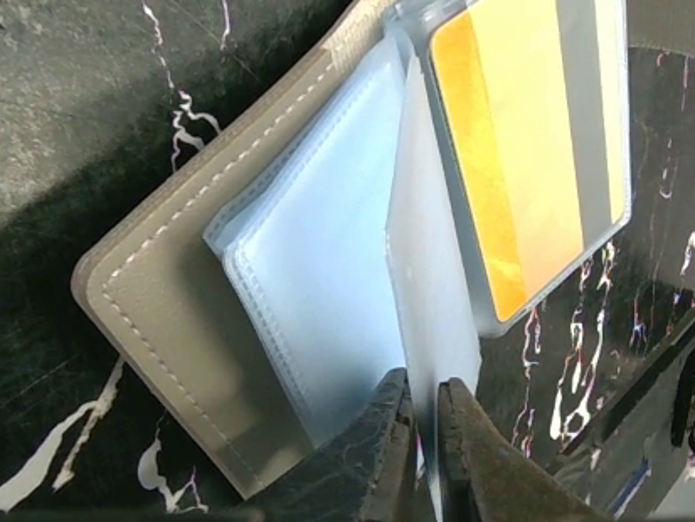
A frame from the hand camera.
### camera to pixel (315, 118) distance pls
126 mm

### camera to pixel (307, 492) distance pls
84 mm

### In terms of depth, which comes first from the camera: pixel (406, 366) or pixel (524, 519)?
pixel (524, 519)

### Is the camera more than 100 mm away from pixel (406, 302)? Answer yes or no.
yes

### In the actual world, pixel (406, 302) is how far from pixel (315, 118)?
42 mm

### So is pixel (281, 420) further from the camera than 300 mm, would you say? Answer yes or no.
no

